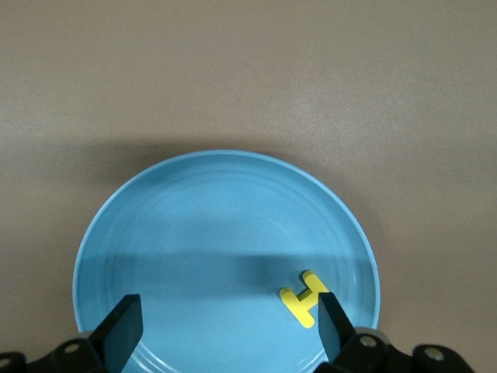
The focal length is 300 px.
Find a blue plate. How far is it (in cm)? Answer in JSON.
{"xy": [213, 229], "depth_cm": 20.8}
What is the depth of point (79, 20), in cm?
19.5
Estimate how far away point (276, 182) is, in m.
0.196
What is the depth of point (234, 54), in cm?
19.6
